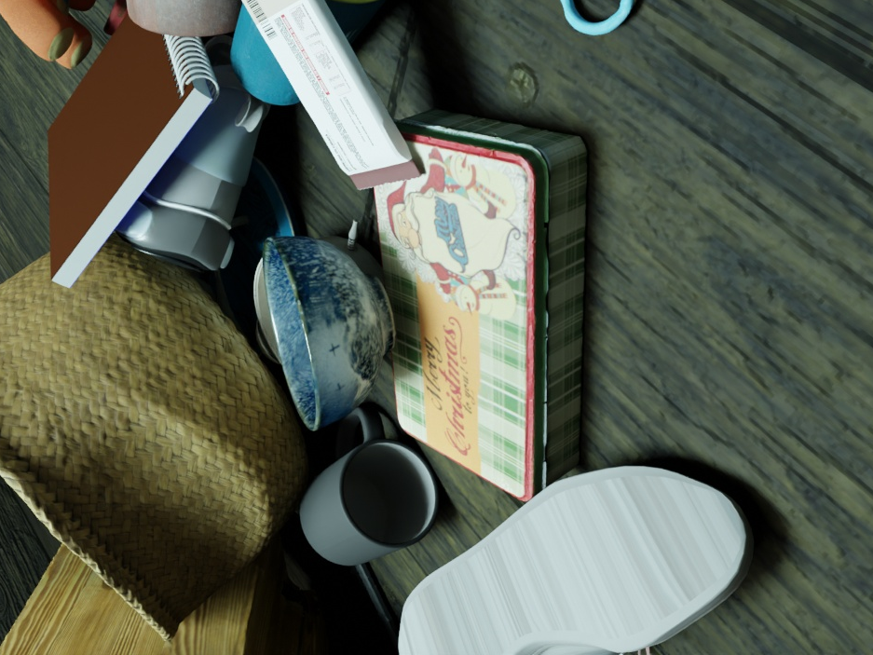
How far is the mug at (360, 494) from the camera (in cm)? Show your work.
Edge pixels: (406, 444), (334, 564)
Physical span ≈ 10.5 cm
Span in the image = √((406 - 334)² + (564 - 444)²) = 140 px
Focal length ≈ 850 px
Distance from the camera = focal length × physical span / span in the image = 850 × 10.5 / 140 = 63.8 cm
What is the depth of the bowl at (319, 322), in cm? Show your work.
Edge pixels: (269, 237), (345, 416)
Physical span ≈ 11.4 cm
Span in the image = √((345 - 269)² + (416 - 237)²) = 194 px
Distance from the camera = focal length × physical span / span in the image = 850 × 11.4 / 194 = 49.9 cm
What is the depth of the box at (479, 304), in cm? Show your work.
Edge pixels: (482, 117), (472, 472)
Physical span ≈ 19.7 cm
Span in the image = √((482 - 472)² + (472 - 117)²) = 355 px
Distance from the camera = focal length × physical span / span in the image = 850 × 19.7 / 355 = 47.2 cm
